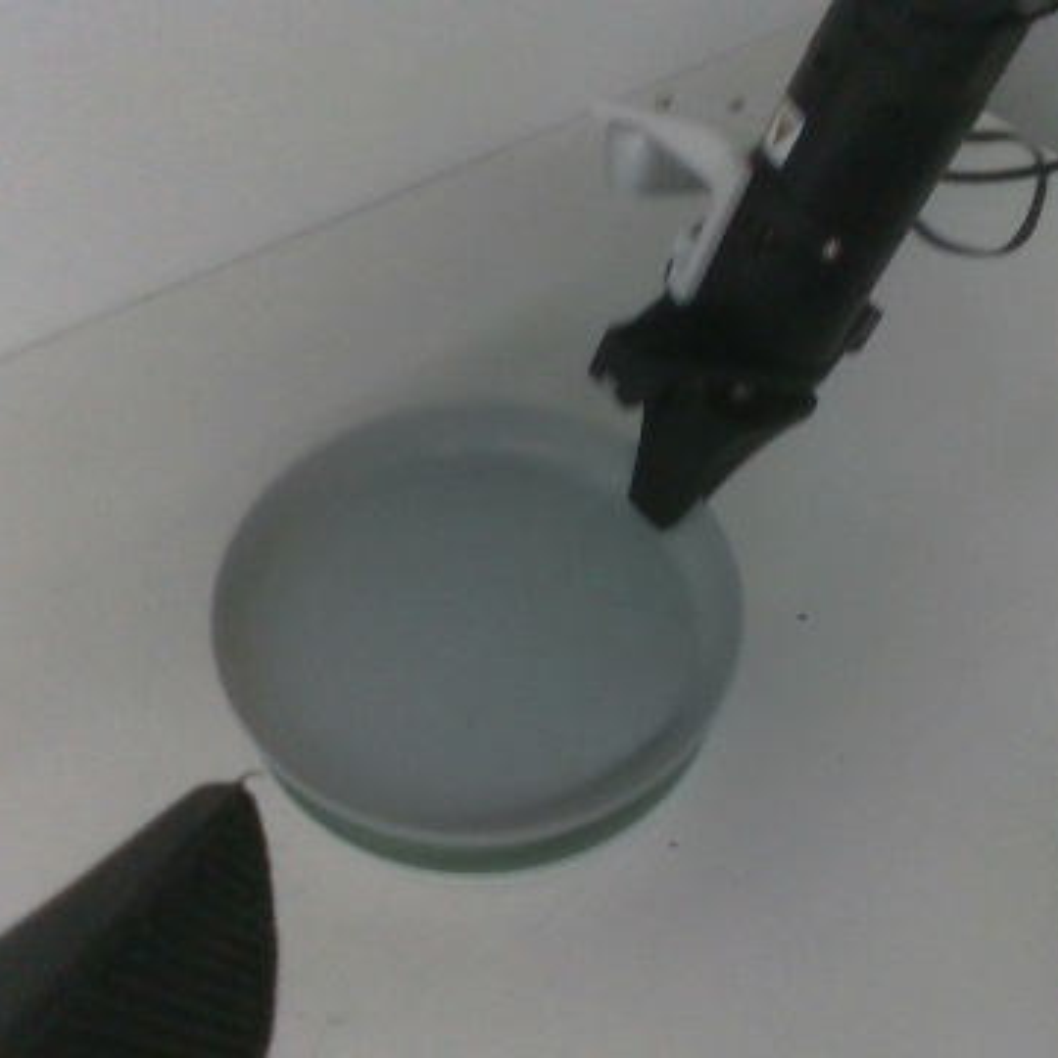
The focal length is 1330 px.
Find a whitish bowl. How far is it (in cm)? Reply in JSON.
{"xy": [459, 636], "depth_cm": 51.2}
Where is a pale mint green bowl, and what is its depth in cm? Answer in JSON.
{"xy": [486, 847], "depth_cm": 47.5}
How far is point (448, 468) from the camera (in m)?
0.56
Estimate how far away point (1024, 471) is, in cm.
64.5
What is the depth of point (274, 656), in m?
0.50
